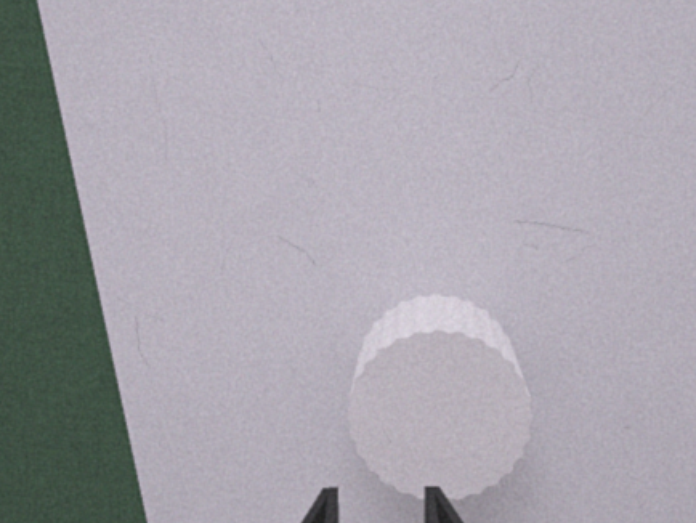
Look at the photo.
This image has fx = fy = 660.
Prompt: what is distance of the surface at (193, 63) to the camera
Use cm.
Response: 18.9 centimetres

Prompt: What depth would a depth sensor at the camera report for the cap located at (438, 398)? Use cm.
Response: 17.4 centimetres

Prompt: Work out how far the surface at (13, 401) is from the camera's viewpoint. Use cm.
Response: 22.3 centimetres

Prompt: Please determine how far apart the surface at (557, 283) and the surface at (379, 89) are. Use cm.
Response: 7.7 centimetres

